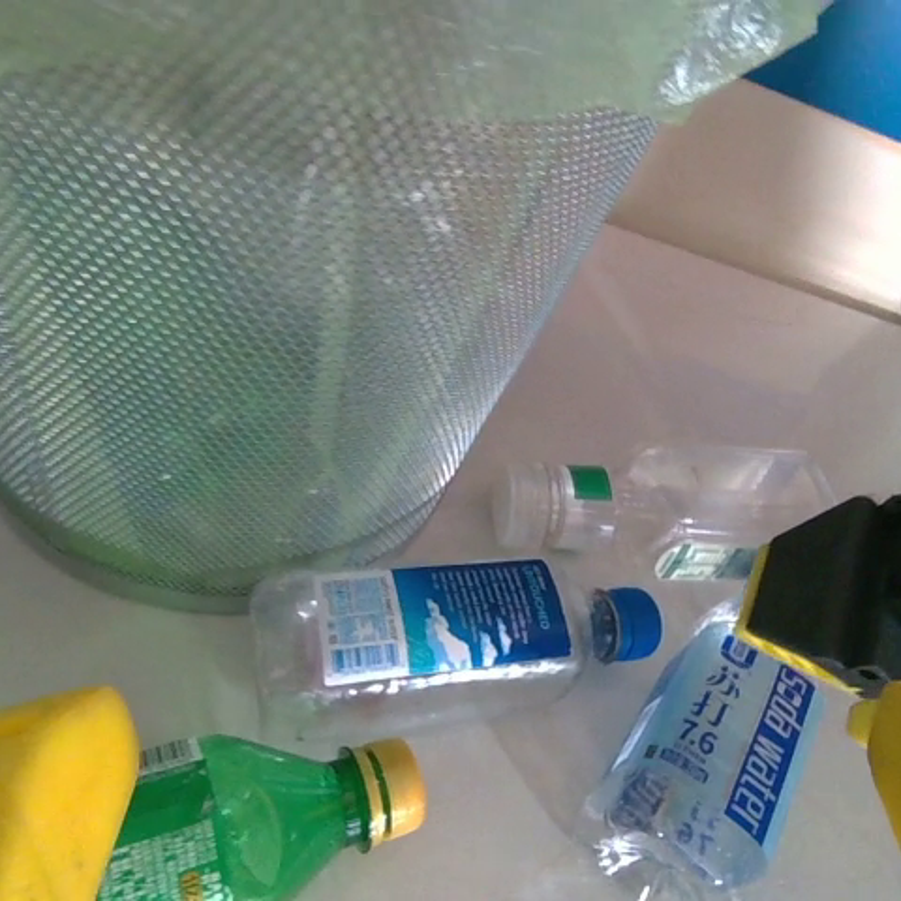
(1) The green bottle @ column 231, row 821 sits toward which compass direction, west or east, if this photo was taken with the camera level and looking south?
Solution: East.
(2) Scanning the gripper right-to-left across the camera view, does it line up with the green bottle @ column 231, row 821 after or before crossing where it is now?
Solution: After.
